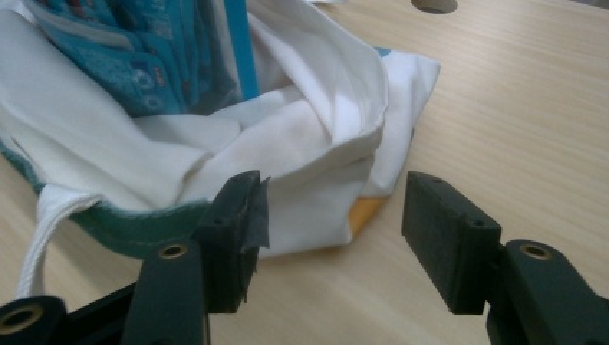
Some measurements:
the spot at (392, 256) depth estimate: 18 cm
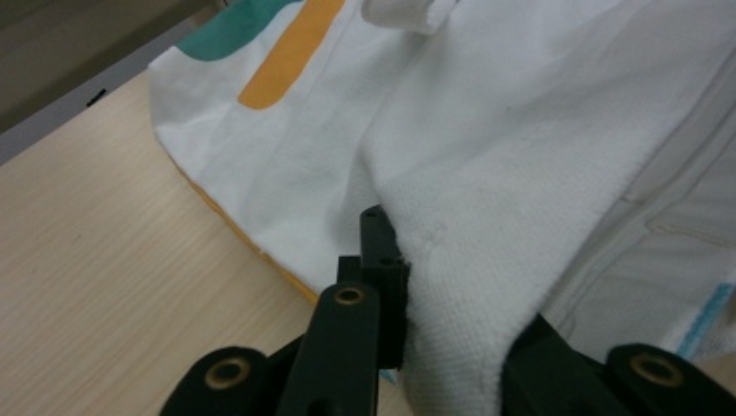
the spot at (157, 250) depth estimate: 25 cm
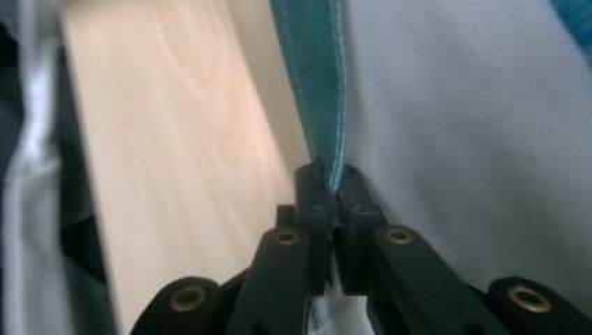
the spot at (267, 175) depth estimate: 13 cm
